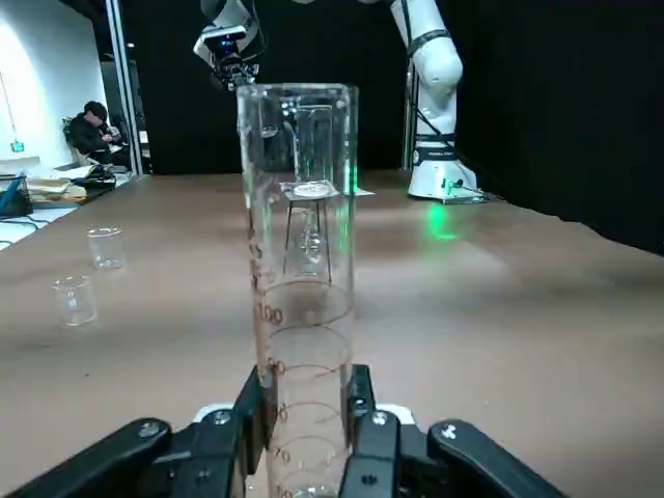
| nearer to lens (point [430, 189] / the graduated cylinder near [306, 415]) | the graduated cylinder near [306, 415] |
